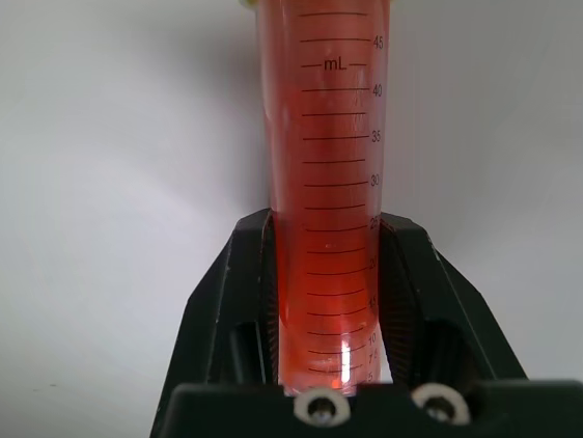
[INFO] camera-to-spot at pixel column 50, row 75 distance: 10 cm
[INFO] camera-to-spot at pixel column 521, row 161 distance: 10 cm
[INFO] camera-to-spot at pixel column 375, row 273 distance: 9 cm
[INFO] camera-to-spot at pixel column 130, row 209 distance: 11 cm
